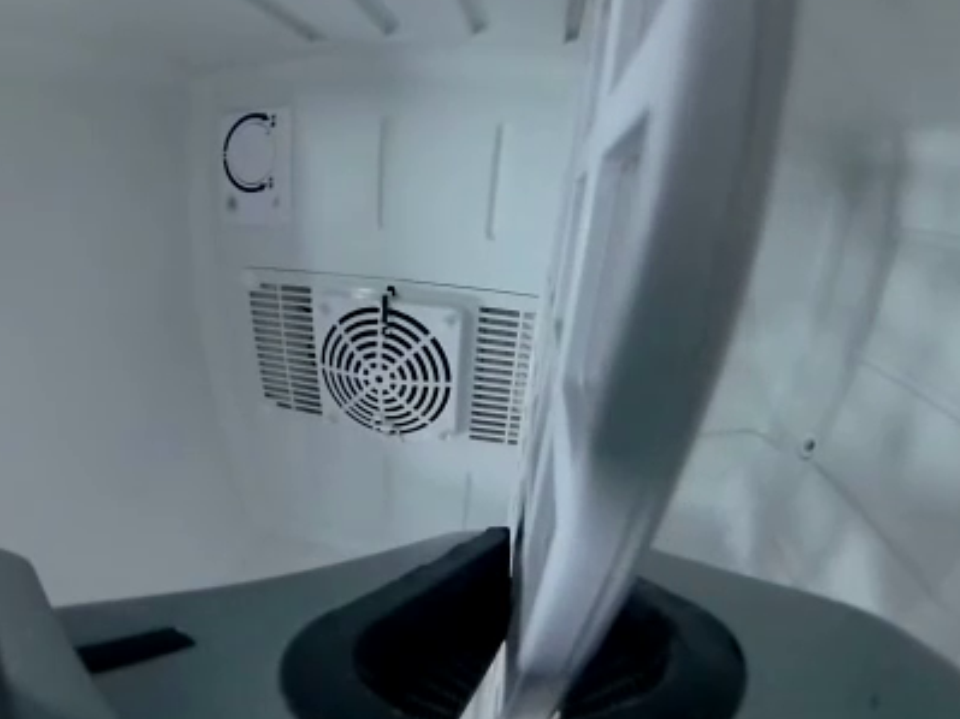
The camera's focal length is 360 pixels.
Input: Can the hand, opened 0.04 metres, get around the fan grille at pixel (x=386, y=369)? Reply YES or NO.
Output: NO
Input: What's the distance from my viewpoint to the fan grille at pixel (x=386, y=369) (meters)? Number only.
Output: 0.202
